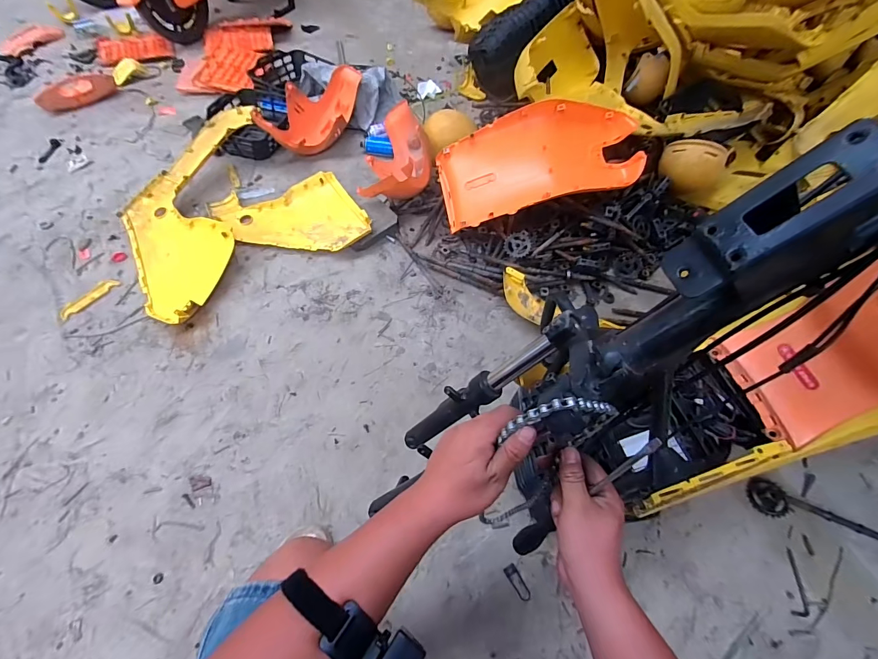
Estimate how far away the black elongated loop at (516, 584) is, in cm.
79.3
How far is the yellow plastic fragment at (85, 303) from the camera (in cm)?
110.6
